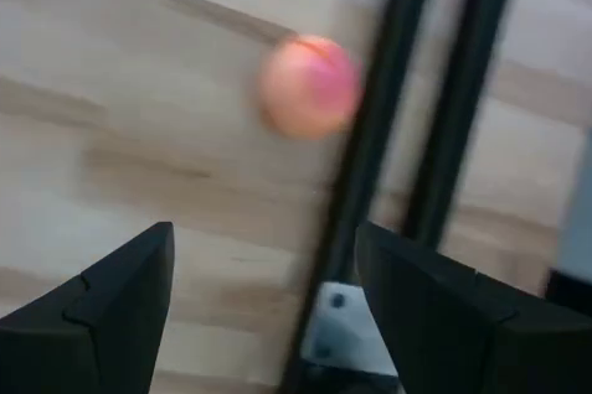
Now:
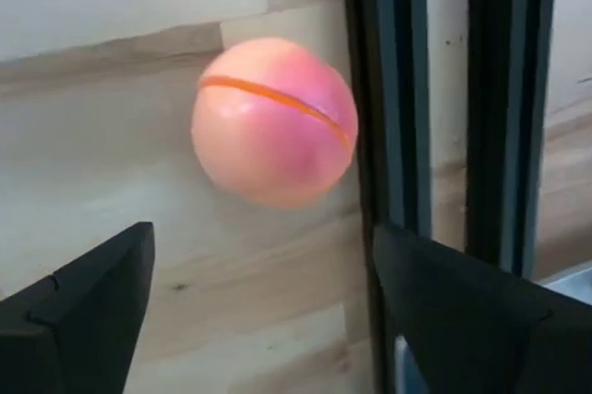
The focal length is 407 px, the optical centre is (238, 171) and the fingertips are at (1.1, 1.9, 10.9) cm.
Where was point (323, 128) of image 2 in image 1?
[338, 81]
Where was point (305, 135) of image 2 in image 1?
[328, 79]
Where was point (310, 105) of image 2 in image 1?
[337, 65]
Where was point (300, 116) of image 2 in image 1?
[329, 67]
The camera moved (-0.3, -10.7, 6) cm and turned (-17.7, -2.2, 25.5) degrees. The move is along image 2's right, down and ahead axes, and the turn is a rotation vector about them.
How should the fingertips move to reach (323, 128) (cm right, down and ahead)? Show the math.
Same point in image 1: (338, 81)
Lens distortion: small
Without the rotation = (338, 81) rotated by (17.7, 2.2, -25.5) degrees = (283, -109)
Disparity in y = -109 - 128 = -237 px
Pixels from centre = -109 - 171 = -280 px
Depth = (focal length × move down - pixels from centre × move ahead) / disparity = (407 × (-10.7) - (-280) × 6) / (-237) = (-4354.9 - (-1680)) / (-237) = -2674.9 / (-237) = 11.3 cm
Right of the camera = (x - centre x) × depth / focal length = (323 - 238) × 11.3 / 407 = 2.4 cm
Down from the camera = (y - centre y) × depth / focal length = (128 - 171) × 11.3 / 407 = -1.2 cm
Offset = (right, down, depth) - fingertips = (2.4, -1.2, 11.3) - (1.1, 1.9, 10.9) = (1.3, -3.1, 0.4) cm
Between the fingers? no
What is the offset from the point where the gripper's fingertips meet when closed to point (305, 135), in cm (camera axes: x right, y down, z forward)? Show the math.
Same point in image 1: (328, 79)
Lens distortion: small
Without the rotation = (328, 79) rotated by (17.7, 2.2, -25.5) degrees = (272, -106)
Disparity in y = -106 - 135 = -241 px
Pixels from centre = -106 - 171 = -277 px
Depth = (focal length × move down - pixels from centre × move ahead) / disparity = (407 × (-10.7) - (-277) × 6) / (-241) = (-4354.9 - (-1662)) / (-241) = -2692.9 / (-241) = 11.2 cm
Right of the camera = (x - centre x) × depth / focal length = (305 - 238) × 11.2 / 407 = 1.8 cm
Down from the camera = (y - centre y) × depth / focal length = (135 - 171) × 11.2 / 407 = -1.0 cm
Offset = (right, down, depth) - fingertips = (1.8, -1.0, 11.2) - (1.1, 1.9, 10.9) = (0.7, -2.9, 0.3) cm
Between the fingers? no
